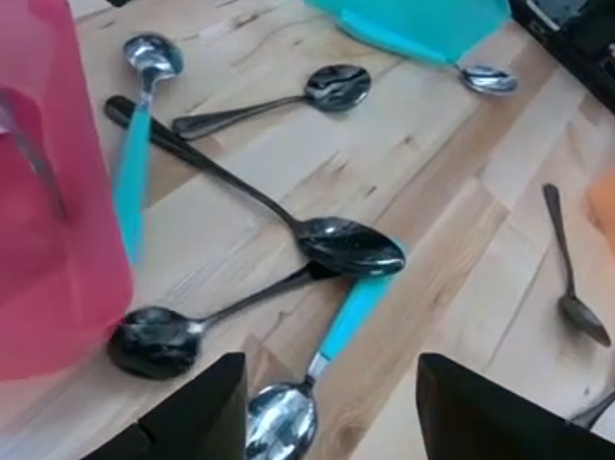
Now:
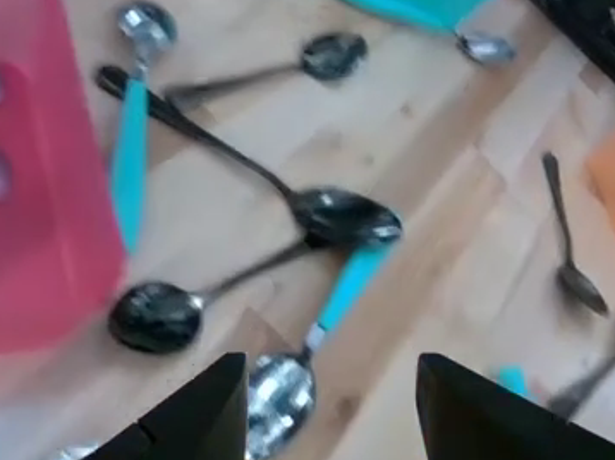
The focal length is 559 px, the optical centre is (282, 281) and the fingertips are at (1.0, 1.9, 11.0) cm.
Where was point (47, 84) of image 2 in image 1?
[56, 116]
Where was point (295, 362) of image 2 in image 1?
[296, 390]
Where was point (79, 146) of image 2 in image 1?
[88, 171]
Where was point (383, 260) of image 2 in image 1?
[386, 289]
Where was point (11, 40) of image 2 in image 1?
[21, 70]
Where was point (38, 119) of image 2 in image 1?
[46, 144]
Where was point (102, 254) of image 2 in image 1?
[108, 278]
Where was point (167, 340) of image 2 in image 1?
[165, 365]
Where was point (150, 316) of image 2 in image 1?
[147, 340]
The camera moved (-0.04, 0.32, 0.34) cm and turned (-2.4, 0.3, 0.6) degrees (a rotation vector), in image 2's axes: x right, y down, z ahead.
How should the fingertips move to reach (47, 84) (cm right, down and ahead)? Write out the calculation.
In image 1: (56, 116)
Lens distortion: small
With the camera's turn undone = (56, 116) rotated by (2.4, -0.3, -0.6) degrees = (48, 92)
Disparity in y = 92 − 84 = 8 px, too small to triangulate
Depth by eye ≈ 27.9 cm
Right of the camera ≈ -11.9 cm
Down from the camera ≈ -9.9 cm
From the fingertips = (right, down, depth) − fingertips = (-11.9, -9.9, 27.9) − (1.0, 1.9, 11.0) = (-12.9, -11.8, 16.9) cm
If I closed now, would that point be between the fingertips? no
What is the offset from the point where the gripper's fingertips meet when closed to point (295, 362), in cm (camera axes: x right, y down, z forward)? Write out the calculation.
In image 1: (296, 390)
Lens distortion: small
With the camera's turn undone = (296, 390) rotated by (2.4, -0.3, -0.6) degrees = (294, 366)
Disparity in y = 366 − 362 = 4 px, too small to triangulate
Depth by eye ≈ 28.7 cm
Right of the camera = (x − centre x) × depth ÷ focal length = (295 − 282) × 28.7 ÷ 559 = 0.7 cm
Down from the camera = (y − centre y) × depth ÷ focal length = (362 − 281) × 28.7 ÷ 559 = 4.2 cm
From the fingertips = (right, down, depth) − fingertips = (0.7, 4.2, 28.7) − (1.0, 1.9, 11.0) = (-0.3, 2.3, 17.7) cm
If I closed now, would that point be between the fingertips? no
